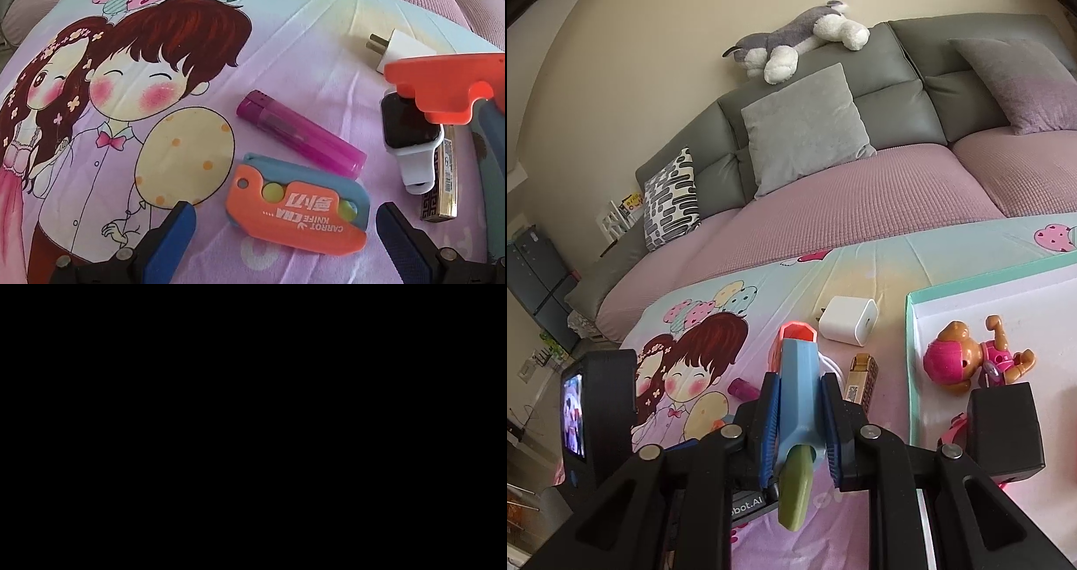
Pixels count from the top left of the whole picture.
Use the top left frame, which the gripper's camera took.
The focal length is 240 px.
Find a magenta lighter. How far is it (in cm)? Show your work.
Location: (301, 140)
Opposite edges: (242, 100), (360, 170)
Size in pixels = sqrt((360 - 242)^2 + (170 - 100)^2) = 137 px
Physical size: about 8.1 cm
Depth = focal length * physical size / size in pixels = 240 * 8.1 / 137 = 14.2 cm
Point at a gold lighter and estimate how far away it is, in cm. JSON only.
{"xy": [445, 183], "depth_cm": 11.9}
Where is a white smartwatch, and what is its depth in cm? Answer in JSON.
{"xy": [410, 136], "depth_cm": 10.4}
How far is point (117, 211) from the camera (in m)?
0.112
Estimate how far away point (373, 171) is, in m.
0.137
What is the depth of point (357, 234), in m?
0.105
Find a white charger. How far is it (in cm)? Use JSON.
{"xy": [402, 50], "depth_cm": 15.8}
